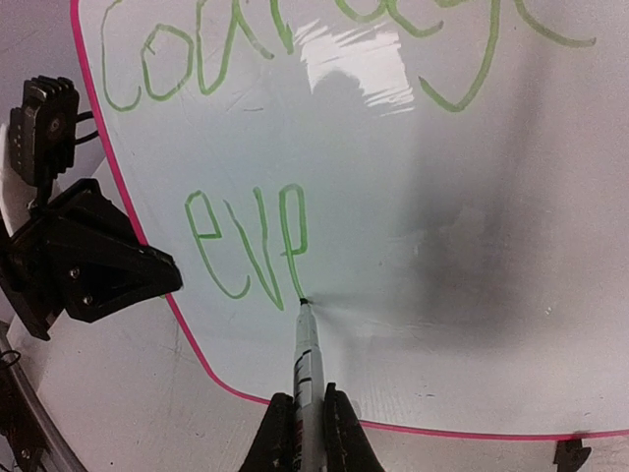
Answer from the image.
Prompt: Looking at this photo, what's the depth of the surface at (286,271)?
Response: Approx. 5.7 inches.

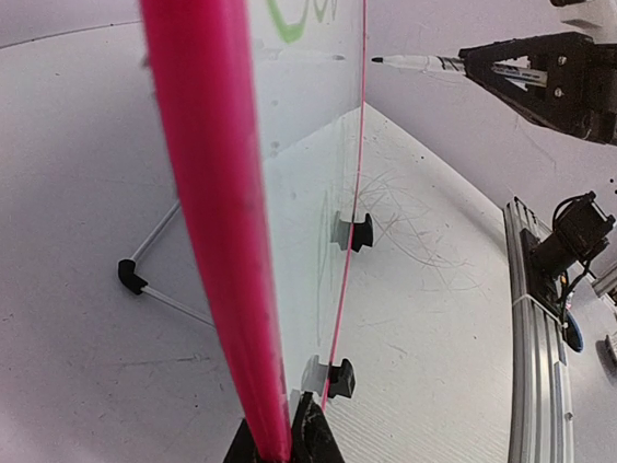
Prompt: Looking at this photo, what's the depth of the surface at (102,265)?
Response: Approx. 8.6 inches.

